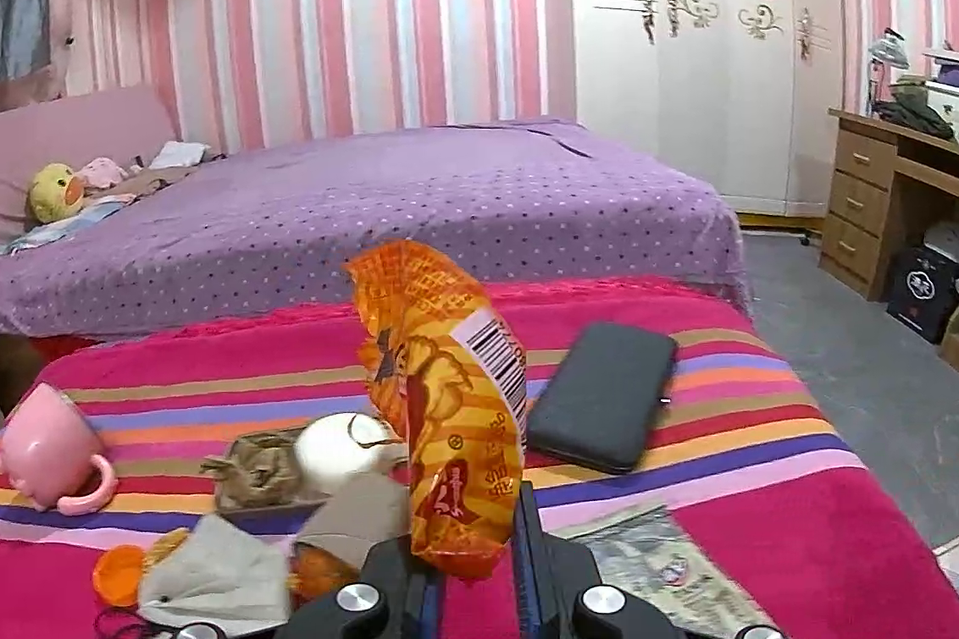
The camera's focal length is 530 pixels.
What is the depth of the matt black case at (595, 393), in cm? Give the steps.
Real size ≈ 7.9 cm
Opposite edges: (551, 379), (660, 413)
Apparent size = √((660 − 551)² + (413 − 379)²) = 114 px
Distance from the camera = focal length × real size / apparent size = 530 × 7.9 / 114 = 36.7 cm
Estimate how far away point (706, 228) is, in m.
1.002
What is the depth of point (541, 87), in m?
2.595
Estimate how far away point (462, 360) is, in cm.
9.3
